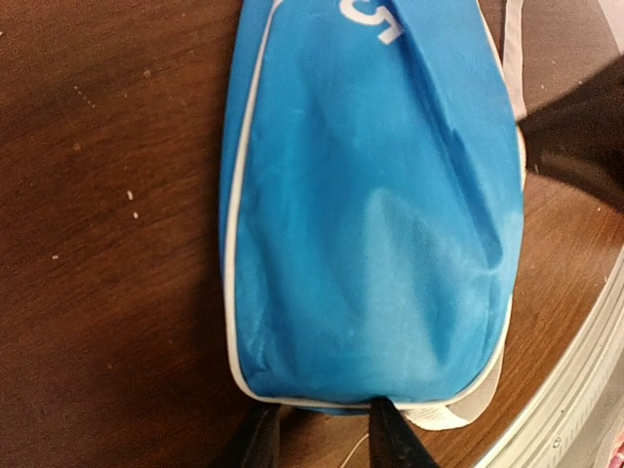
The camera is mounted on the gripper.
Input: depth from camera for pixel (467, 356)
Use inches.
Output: ~3.2 in
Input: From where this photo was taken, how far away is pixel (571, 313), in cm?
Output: ~19.0 cm
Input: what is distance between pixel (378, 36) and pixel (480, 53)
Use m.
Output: ~0.033 m
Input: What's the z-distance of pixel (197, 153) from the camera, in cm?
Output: ~8.9 cm
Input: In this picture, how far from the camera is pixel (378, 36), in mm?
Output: ~73 mm
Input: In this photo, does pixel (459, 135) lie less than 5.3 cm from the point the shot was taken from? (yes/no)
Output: no
